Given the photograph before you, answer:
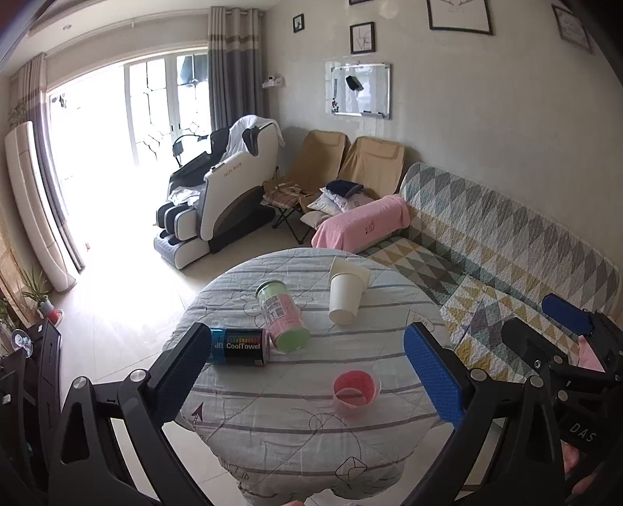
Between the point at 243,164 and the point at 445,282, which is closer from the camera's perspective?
the point at 445,282

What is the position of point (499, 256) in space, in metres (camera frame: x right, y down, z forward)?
(1.007, 0.003, 0.955)

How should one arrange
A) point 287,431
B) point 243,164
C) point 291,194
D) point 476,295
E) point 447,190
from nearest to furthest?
point 287,431, point 476,295, point 447,190, point 243,164, point 291,194

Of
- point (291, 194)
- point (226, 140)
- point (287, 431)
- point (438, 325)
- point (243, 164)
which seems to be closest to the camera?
point (287, 431)

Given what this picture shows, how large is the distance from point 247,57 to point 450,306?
9.910 feet

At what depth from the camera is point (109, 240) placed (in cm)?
219.0

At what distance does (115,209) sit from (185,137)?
1.260m

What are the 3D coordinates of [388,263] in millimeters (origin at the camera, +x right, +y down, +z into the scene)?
(416, 39, 1167)

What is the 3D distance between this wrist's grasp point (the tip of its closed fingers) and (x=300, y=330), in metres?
0.271

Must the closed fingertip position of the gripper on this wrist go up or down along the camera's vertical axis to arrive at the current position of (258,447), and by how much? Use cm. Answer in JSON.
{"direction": "down", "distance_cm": 24.1}

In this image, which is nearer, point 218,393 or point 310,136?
point 218,393

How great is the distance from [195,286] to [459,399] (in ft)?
5.874

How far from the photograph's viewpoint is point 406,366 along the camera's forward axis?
0.366 metres

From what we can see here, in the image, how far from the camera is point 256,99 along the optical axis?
2.344m

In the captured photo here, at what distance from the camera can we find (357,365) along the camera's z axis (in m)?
0.380

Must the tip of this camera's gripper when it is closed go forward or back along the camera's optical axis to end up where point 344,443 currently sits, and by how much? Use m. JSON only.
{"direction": "forward", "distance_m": 0.135}

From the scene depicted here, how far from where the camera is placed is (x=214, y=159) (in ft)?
7.072

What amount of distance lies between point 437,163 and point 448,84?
0.542 meters

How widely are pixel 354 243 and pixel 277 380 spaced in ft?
2.877

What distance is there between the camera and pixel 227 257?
1.904m

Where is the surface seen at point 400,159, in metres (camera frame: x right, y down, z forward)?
(0.631, -0.645, 1.429)

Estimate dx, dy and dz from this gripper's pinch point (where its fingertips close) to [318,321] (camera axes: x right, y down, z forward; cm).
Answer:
(2.4, 9.6, 33.7)

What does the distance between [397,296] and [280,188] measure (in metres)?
1.756

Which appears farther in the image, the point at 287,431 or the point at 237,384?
the point at 237,384

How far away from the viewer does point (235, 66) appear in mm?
1958

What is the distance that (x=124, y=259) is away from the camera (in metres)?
1.898

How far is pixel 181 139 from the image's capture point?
72.10 inches
